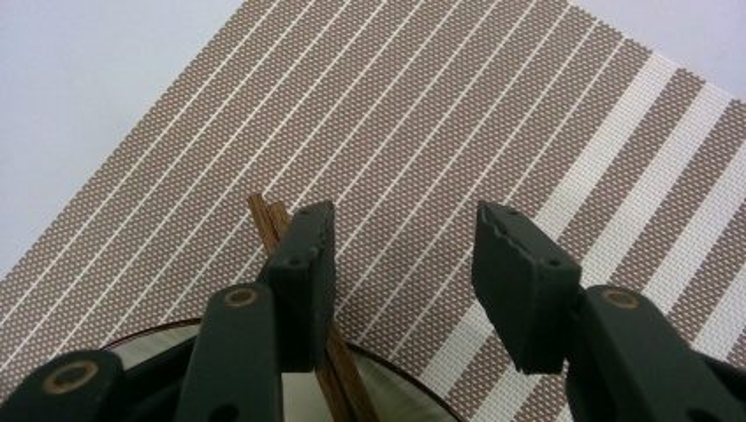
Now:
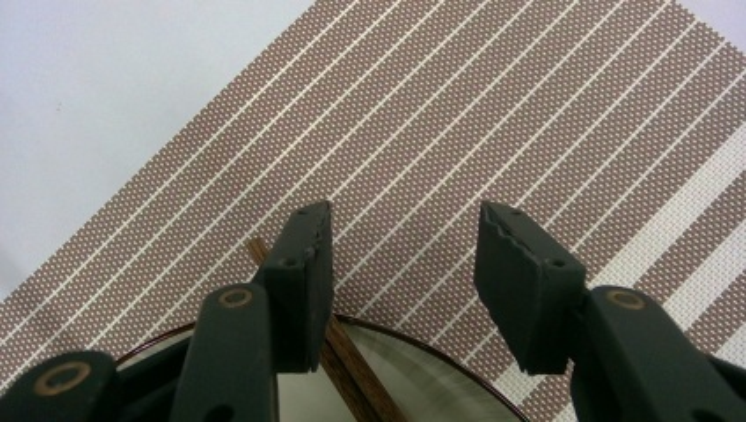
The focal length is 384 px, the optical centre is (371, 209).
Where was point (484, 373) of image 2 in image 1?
[415, 361]
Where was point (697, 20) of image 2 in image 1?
[570, 4]
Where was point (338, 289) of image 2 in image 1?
hidden
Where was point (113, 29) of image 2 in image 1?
[28, 77]
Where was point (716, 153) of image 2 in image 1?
[605, 122]
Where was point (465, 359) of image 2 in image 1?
[395, 350]
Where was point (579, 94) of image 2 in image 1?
[473, 83]
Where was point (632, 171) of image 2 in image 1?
[531, 148]
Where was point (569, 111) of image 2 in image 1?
[465, 100]
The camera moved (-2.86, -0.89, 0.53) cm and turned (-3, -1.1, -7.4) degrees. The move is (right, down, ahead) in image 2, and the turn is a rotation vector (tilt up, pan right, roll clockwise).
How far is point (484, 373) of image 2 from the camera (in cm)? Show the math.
Same point in image 1: (415, 361)
Lens distortion: small
Corrected for the turn = (415, 361) rotated by (3, 1.1, 7.4) degrees = (403, 343)
Shift in x = 403 − 484 = -81 px
Pixels from centre = 403 − 371 = 32 px
Depth = (focal length × move right − pixels from centre × move ahead) ÷ shift = (384 × (-2.86) − 32 × 0.53) ÷ (-81) = (-1098.24 − 16.96) ÷ (-81) = -1115.2 ÷ (-81) = 13.8 cm
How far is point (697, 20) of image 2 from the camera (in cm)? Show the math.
Same point in image 1: (570, 4)
Lens distortion: small
Corrected for the turn = (570, 4) rotated by (3, 1.1, 7.4) degrees = (612, 4)
Shift in x = 612 − 697 = -85 px
Pixels from centre = 612 − 371 = 241 px
Depth = (focal length × move right − pixels from centre × move ahead) ÷ shift = (384 × (-2.86) − 241 × 0.53) ÷ (-85) = (-1098.24 − 127.73) ÷ (-85) = -1225.97 ÷ (-85) = 14.4 cm
